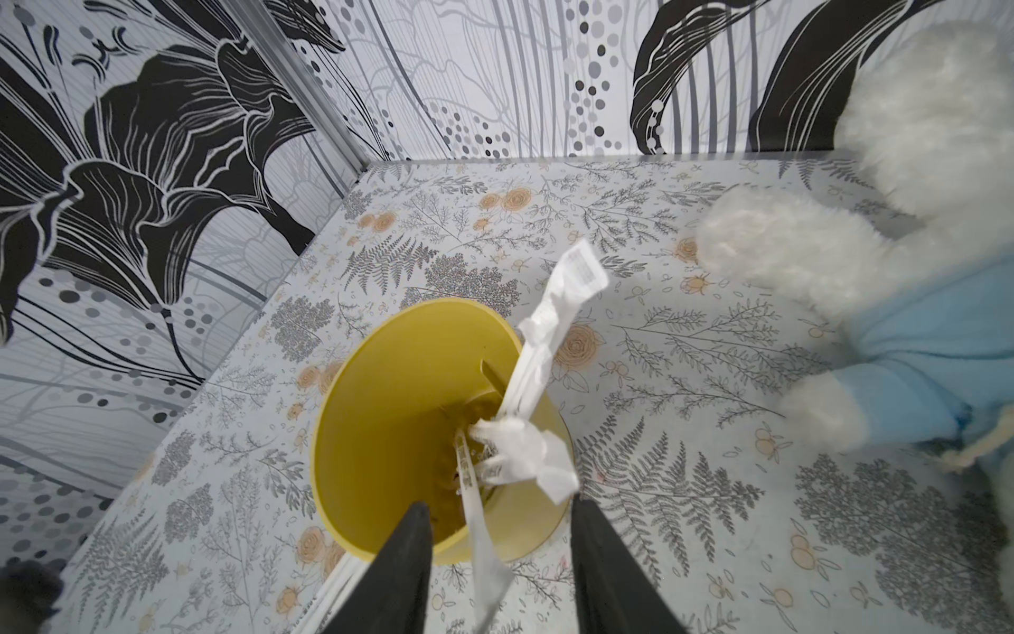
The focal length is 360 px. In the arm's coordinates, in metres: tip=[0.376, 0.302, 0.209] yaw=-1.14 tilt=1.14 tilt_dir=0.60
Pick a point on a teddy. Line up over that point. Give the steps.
Teddy: pixel (917, 296)
Where the gripper would land: (600, 573)
Offset right in the picture: about 0.198 m
Offset up in the picture: about 0.113 m
Picture right, in the arm's axes = (cos(yaw), sin(yaw)) = (cos(-1.14), sin(-1.14)) = (0.418, -0.909)
Picture up, in the arm's axes = (-sin(yaw), cos(yaw)) = (0.909, 0.418)
Move = offset right * picture right + offset up * picture up = 0.198 * (0.418, -0.909) + 0.113 * (0.909, 0.418) = (0.185, -0.133) m
Target = tip + move = (0.376, 0.302) + (0.185, -0.133) = (0.561, 0.169) m
Length of the move = sqrt(0.185^2 + (-0.133)^2) = 0.228 m
Lined up before moving (within 0.02 m)? 0.228 >= 0.02, so no
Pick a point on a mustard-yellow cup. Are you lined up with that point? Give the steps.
Mustard-yellow cup: pixel (410, 373)
Where the gripper would land: (600, 573)
Offset right in the picture: about -0.090 m
Offset up in the picture: about 0.092 m
Picture right, in the arm's axes = (cos(yaw), sin(yaw)) = (cos(-1.14), sin(-1.14)) = (0.418, -0.909)
Picture up, in the arm's axes = (-sin(yaw), cos(yaw)) = (0.909, 0.418)
Move = offset right * picture right + offset up * picture up = -0.090 * (0.418, -0.909) + 0.092 * (0.909, 0.418) = (0.046, 0.120) m
Target = tip + move = (0.376, 0.302) + (0.046, 0.120) = (0.422, 0.422) m
Length of the move = sqrt(0.046^2 + 0.120^2) = 0.129 m
Lined up (within 0.02 m)? 0.129 >= 0.02, so no
